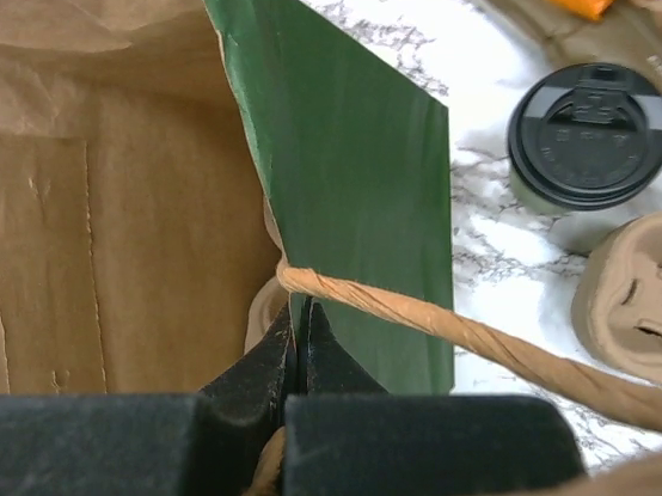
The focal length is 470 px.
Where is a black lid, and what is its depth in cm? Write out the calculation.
Pixel: (589, 129)
Opposite edges: (589, 63), (589, 209)
Apparent size = 209 - 63 = 146 px
Real size ≈ 8.5 cm
Distance from the camera = focal length * real size / apparent size = 470 * 8.5 / 146 = 27.4 cm
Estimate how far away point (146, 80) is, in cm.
19.5
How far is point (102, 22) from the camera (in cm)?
15.2
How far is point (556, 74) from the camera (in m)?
0.278
